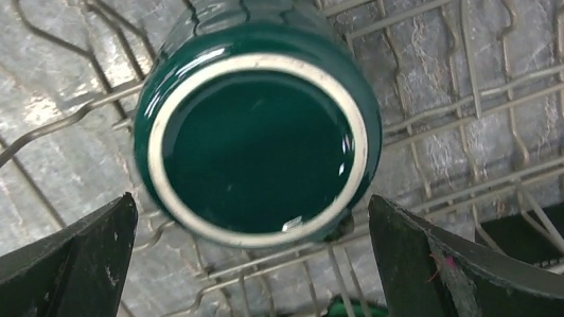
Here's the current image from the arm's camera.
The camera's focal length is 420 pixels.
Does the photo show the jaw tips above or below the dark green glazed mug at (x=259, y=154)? Below
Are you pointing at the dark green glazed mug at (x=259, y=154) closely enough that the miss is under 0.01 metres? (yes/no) No
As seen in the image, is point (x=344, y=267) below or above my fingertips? Below
